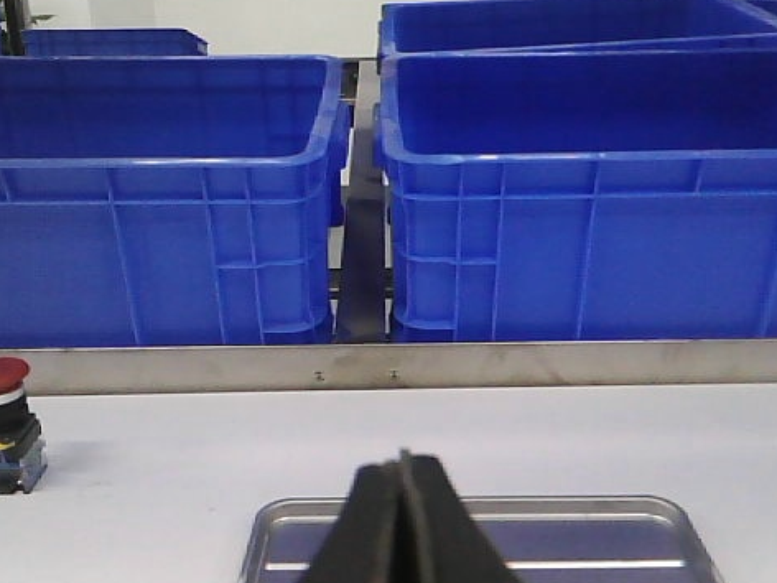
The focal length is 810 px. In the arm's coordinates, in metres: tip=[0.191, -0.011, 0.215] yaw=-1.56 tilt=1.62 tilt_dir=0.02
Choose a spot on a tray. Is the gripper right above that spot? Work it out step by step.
Tray: pixel (693, 564)
Going straight down, the gripper lands: below the image
Error right in the image ≈ 0.150 m
Error up in the image ≈ 0.260 m
Image right, in the arm's axes = (cos(yaw), sin(yaw)) = (cos(-1.56), sin(-1.56)) = (0.011, -1.000)
Image up, in the arm's axes = (-sin(yaw), cos(yaw)) = (1.000, 0.011)
Move = error right × image right + error up × image up = 0.150 × (0.011, -1.000) + 0.260 × (1.000, 0.011) = (0.262, -0.147) m
Target = tip + move = (0.191, -0.011) + (0.262, -0.147) = (0.453, -0.158) m
Distance to move = √(0.262² + (-0.147)²) = 0.300 m
Lined up (within 0.02 m)? 0.300 ≥ 0.02, so no
